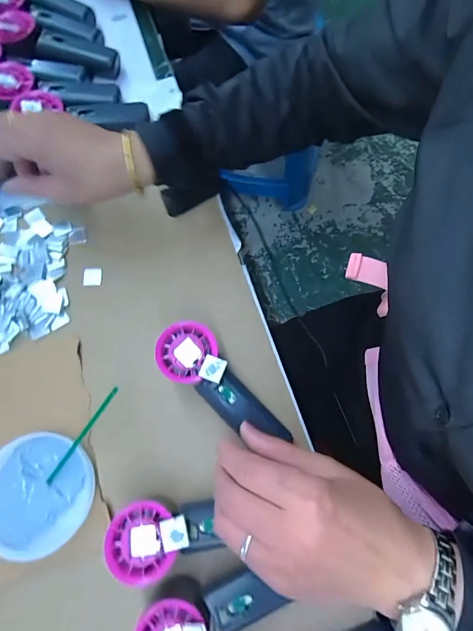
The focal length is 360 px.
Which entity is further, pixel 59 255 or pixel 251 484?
pixel 59 255

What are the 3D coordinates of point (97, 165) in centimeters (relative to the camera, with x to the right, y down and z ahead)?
(-12.7, -13.8, 32.2)

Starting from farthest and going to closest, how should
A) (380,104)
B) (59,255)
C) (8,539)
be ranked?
(59,255) > (8,539) > (380,104)

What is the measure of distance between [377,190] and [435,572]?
130.7cm

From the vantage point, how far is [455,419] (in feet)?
0.703

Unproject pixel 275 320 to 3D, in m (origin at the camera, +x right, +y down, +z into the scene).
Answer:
(0.124, 0.014, 1.141)

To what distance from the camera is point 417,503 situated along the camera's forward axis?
354mm

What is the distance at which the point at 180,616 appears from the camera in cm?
28.2

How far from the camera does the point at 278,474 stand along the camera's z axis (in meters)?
0.230

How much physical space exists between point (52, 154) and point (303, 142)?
24.2 centimetres

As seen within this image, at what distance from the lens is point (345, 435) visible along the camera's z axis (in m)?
0.498

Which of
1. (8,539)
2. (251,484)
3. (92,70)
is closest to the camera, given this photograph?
(251,484)

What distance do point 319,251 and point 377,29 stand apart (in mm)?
971

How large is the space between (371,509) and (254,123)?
32.7 centimetres

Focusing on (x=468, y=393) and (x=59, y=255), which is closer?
(x=468, y=393)

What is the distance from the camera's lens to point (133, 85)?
50.2 cm

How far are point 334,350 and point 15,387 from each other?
43.0 centimetres

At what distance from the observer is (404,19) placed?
243 mm

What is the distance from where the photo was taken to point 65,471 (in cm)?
34.6

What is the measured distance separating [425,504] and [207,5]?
0.700 meters

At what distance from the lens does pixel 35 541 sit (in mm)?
323

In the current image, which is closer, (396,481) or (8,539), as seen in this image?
(8,539)

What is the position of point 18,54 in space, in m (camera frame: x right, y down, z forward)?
(-0.290, -0.348, 0.463)
